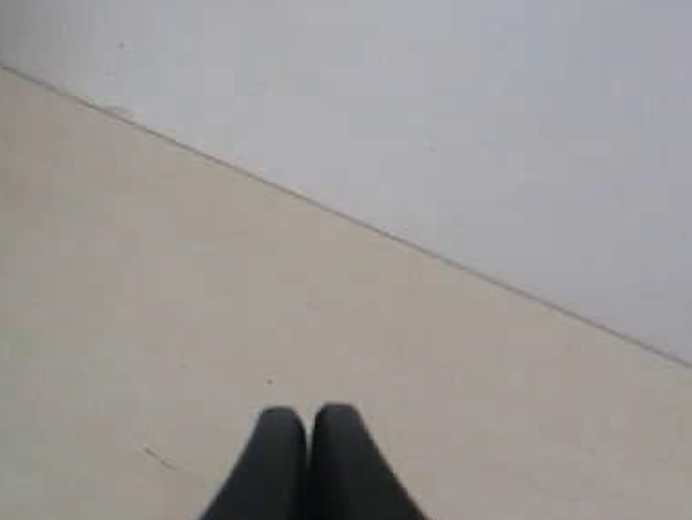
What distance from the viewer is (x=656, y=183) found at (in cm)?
61.4

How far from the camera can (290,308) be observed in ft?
2.072

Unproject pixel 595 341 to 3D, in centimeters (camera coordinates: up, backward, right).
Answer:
(-6.6, -73.8, 20.2)

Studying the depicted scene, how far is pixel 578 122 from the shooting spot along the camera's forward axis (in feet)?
1.909

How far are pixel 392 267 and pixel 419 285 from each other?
0.083ft

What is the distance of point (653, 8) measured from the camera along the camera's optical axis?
1.666ft

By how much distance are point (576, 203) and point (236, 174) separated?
9.94 inches

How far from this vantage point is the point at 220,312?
60.7 centimetres

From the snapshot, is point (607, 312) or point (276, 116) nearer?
point (276, 116)

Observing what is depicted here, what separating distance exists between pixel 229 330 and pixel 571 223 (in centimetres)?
26.0

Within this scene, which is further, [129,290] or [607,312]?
[607,312]

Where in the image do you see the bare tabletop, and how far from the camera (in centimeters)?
(15, 381), 52.3 centimeters

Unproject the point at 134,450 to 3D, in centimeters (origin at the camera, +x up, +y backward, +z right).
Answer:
(-11.2, -53.0, -12.5)

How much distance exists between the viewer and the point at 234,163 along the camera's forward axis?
664 mm

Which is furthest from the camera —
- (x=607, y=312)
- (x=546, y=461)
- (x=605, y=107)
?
(x=607, y=312)

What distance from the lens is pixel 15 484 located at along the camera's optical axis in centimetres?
49.2

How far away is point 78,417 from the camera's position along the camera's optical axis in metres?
0.527

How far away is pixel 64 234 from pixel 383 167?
22.6 centimetres
